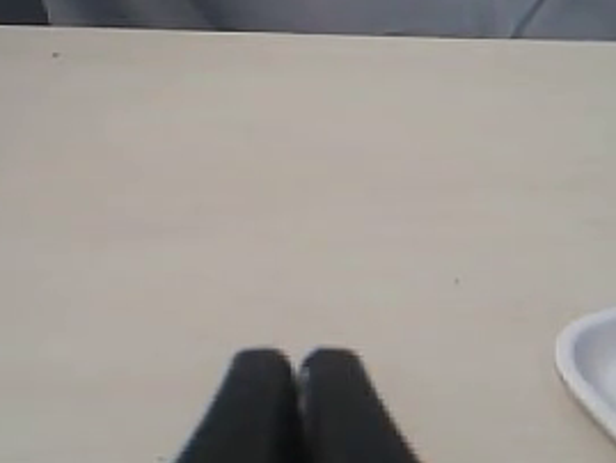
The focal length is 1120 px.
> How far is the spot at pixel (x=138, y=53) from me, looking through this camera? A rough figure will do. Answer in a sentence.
In camera coordinates, the spot at pixel (x=138, y=53) has a depth of 65 centimetres.
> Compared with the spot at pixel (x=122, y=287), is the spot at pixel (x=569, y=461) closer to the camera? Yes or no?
yes
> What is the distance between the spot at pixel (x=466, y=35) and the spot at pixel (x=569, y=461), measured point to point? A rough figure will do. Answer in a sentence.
A straight line from the spot at pixel (x=466, y=35) to the spot at pixel (x=569, y=461) would be 49 centimetres long.
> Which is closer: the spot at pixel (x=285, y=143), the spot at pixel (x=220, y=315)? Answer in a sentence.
Of the spot at pixel (x=285, y=143) and the spot at pixel (x=220, y=315), the shallower in depth is the spot at pixel (x=220, y=315).
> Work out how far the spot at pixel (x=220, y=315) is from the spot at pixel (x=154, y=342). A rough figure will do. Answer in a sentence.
The straight-line distance between the spot at pixel (x=220, y=315) and the spot at pixel (x=154, y=342) is 3 centimetres.
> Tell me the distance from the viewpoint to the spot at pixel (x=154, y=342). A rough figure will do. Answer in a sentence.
The distance between the lens and the spot at pixel (x=154, y=342) is 43 centimetres.
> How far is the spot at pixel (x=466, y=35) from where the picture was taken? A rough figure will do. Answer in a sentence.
The distance from the camera to the spot at pixel (x=466, y=35) is 82 centimetres.
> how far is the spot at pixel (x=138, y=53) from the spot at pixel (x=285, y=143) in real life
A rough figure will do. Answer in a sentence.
The distance from the spot at pixel (x=285, y=143) to the spot at pixel (x=138, y=53) is 14 centimetres.
